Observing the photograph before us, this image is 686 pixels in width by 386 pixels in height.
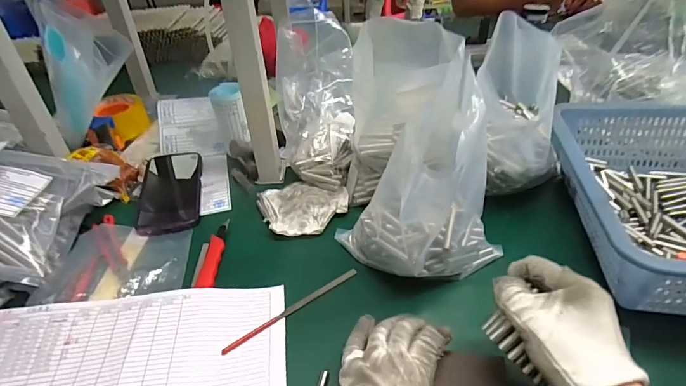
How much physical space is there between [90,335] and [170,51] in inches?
34.12

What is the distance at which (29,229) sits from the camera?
0.433m

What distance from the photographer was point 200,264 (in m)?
0.468

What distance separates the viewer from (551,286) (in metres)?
0.276

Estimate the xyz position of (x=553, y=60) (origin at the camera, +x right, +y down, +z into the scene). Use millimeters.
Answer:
(232, -146, 443)

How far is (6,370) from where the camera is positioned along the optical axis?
36.8 centimetres

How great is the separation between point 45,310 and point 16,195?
0.141 meters

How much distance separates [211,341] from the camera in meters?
0.383

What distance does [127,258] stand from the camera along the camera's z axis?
1.565 ft

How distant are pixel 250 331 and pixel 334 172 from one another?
24.9 cm

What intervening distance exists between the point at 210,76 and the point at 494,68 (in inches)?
26.52

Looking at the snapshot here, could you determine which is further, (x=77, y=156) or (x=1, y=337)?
(x=77, y=156)

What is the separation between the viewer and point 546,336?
9.93 inches

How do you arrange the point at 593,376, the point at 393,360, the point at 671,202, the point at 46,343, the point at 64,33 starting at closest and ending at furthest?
the point at 593,376 → the point at 393,360 → the point at 46,343 → the point at 671,202 → the point at 64,33

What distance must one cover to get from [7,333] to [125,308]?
0.109 meters

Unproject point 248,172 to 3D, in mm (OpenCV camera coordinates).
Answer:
(-142, -31, 607)

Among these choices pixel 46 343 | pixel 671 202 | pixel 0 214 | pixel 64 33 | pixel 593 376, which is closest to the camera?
pixel 593 376

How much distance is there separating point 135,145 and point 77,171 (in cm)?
22.0

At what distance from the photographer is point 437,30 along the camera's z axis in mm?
459

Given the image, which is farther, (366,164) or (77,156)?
(77,156)

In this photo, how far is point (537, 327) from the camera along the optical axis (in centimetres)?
25.6

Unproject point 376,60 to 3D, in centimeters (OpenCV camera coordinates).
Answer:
(3.9, -15.7, 47.6)

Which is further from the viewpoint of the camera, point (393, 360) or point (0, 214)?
point (0, 214)
